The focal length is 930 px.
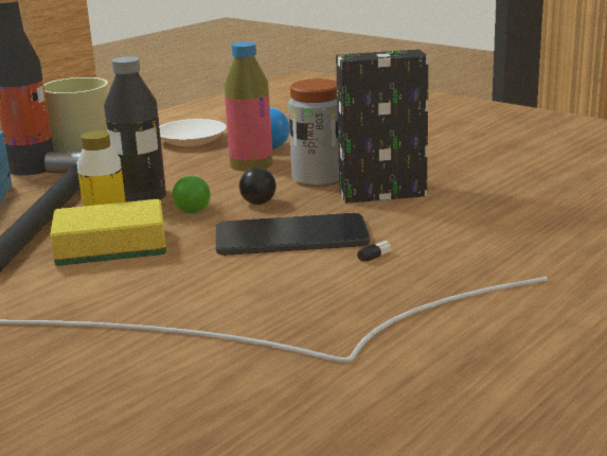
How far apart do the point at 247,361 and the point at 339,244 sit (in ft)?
0.761

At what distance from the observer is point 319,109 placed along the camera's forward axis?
107.9 cm

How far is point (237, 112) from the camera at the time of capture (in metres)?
1.157

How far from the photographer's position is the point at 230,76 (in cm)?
115.2

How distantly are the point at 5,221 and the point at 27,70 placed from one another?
0.211 metres

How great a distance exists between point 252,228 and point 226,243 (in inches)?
1.76

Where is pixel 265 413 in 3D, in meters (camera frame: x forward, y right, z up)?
(0.683, -0.028, -0.135)

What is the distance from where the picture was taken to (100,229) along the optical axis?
934 mm

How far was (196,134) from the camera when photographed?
133.2 cm

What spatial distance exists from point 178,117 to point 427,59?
0.529 m

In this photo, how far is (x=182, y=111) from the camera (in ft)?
4.793

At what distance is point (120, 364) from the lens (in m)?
0.757

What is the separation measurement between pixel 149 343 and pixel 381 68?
41.2cm

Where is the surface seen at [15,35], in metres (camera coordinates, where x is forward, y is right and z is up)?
(1.152, -0.351, 0.235)

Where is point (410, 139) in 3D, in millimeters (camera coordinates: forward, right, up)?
(1049, 121, 100)

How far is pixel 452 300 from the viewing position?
0.832m

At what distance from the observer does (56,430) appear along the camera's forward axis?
675 millimetres

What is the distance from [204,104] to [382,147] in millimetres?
524
